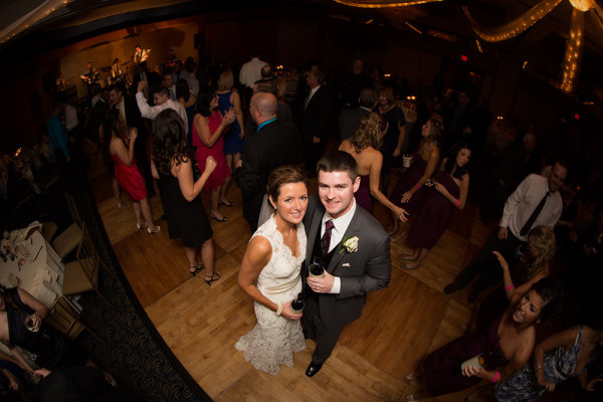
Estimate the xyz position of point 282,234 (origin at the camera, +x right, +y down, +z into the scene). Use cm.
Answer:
(-11, 21, 209)

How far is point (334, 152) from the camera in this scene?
2.11 m

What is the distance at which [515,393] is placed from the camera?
2221mm

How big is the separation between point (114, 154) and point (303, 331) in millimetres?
2629

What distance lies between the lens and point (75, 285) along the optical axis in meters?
2.99

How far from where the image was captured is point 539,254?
252 cm

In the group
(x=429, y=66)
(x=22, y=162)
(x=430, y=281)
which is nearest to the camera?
(x=430, y=281)

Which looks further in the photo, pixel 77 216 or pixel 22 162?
pixel 22 162

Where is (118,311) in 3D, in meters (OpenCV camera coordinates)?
(-1.83, 1.10, 3.38)

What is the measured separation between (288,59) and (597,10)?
34.3 feet

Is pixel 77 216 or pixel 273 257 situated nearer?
pixel 273 257

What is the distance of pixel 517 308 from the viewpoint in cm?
209

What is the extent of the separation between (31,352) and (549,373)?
3.50 m

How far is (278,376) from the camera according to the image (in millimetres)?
2824

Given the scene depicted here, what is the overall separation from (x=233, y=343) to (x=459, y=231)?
10.8ft

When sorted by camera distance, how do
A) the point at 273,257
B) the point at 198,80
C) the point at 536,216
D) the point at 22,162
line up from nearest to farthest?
1. the point at 273,257
2. the point at 536,216
3. the point at 22,162
4. the point at 198,80

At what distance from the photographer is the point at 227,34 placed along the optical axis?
10055mm

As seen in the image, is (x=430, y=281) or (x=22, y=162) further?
(x=22, y=162)

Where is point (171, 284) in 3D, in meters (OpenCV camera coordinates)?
(-1.35, 0.87, 3.54)

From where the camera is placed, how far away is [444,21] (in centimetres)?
709

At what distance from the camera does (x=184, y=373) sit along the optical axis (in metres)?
2.83

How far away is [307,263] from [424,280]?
2.01 m

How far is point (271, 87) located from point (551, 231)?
3132 millimetres
